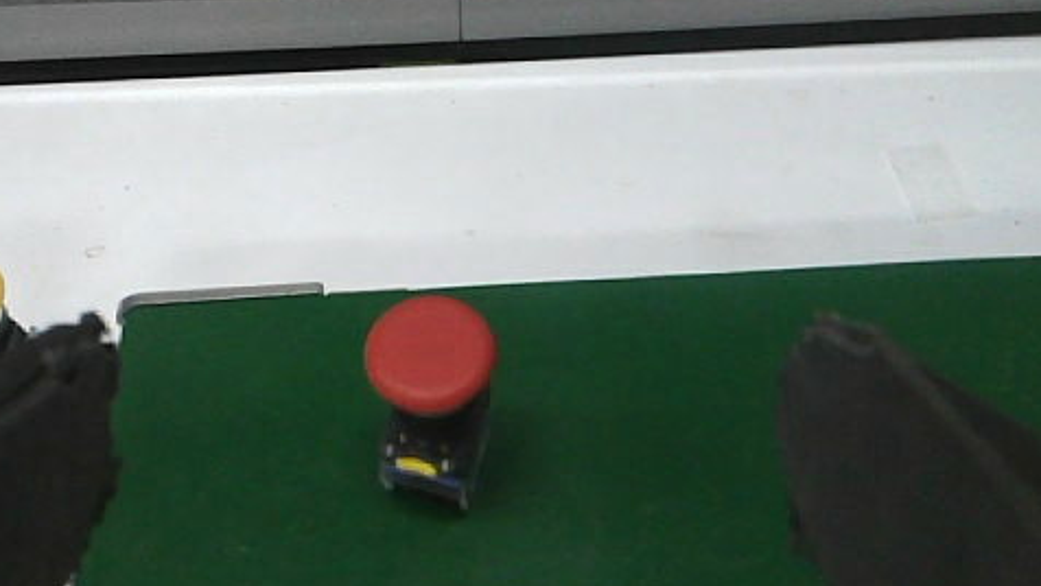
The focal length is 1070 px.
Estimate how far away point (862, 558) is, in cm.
9.6
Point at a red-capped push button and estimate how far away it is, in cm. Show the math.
Location: (434, 348)
Endpoints: (366, 355), (495, 355)
Apparent span = 495 - 366 = 129 px
Real span: about 3.8 cm
Distance = focal length * real span / apparent span = 1070 * 3.8 / 129 = 31.5 cm
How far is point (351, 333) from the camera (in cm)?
40.2
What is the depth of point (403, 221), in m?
0.521
